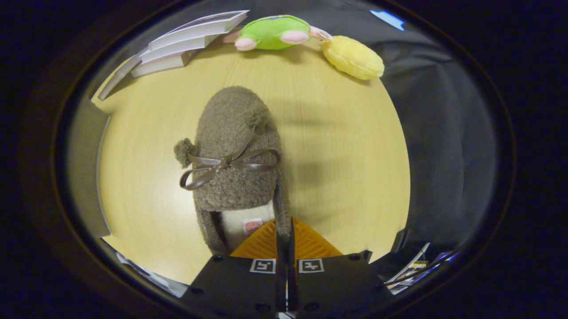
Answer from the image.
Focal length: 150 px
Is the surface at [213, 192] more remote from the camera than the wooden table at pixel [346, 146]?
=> No
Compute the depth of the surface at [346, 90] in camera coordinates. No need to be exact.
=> ~258 millimetres
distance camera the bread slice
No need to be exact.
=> Not visible
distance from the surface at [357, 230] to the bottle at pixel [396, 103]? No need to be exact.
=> No bottle in view
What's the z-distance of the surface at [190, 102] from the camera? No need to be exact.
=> ~163 millimetres
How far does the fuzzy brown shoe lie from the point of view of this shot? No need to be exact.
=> ~102 millimetres
